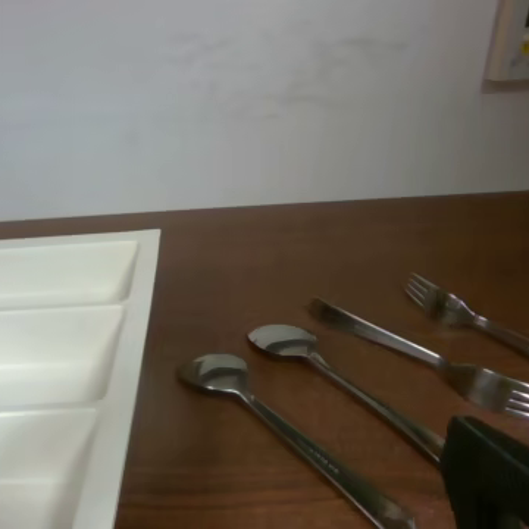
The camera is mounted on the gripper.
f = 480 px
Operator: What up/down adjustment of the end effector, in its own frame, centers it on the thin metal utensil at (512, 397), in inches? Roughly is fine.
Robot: You'd move 6 in down.
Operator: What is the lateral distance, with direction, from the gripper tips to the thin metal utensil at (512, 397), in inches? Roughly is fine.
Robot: About 8 in right.
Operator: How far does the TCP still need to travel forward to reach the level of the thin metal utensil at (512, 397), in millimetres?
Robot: 178 mm ahead.
